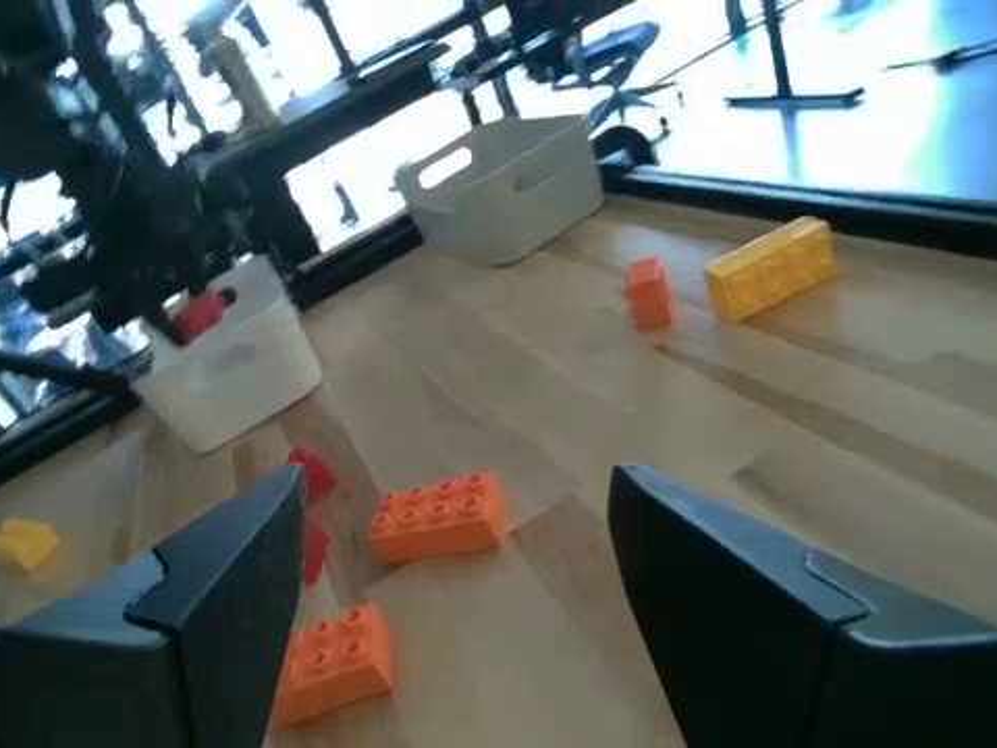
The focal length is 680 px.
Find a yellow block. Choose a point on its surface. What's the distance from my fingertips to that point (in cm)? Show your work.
Where the fingertips would meet: pixel (464, 491), depth ≈ 10.9 cm
Yellow block: pixel (784, 262), depth ≈ 36.8 cm
Ahead = object depth − fingertip depth = 36.8 − 10.9 = 25.9 cm
Right of the fingertips ≈ 20.1 cm
Down from the fingertips ≈ -8.1 cm
Total distance = √(ahead² + right² + down²) = √(25.9² + 20.1² + (-8.1)²) = 33.8 cm
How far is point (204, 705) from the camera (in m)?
0.065
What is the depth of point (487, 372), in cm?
45.6
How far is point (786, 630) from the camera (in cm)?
6.5
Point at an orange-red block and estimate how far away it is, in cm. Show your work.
Pixel: (644, 287)
Edge pixels: (640, 260), (655, 327)
Apparent size = √((655 − 640)² + (327 − 260)²) = 69 px
True size ≈ 4.3 cm
Depth = focal length × true size / apparent size = 680 × 4.3 / 69 = 42.4 cm
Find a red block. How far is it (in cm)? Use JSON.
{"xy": [320, 481], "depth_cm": 42.0}
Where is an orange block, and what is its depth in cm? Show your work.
Pixel: (339, 653)
Edge pixels: (313, 625), (340, 706)
Apparent size = √((340 − 313)² + (706 − 625)²) = 85 px
True size ≈ 3.5 cm
Depth = focal length × true size / apparent size = 680 × 3.5 / 85 = 28.0 cm
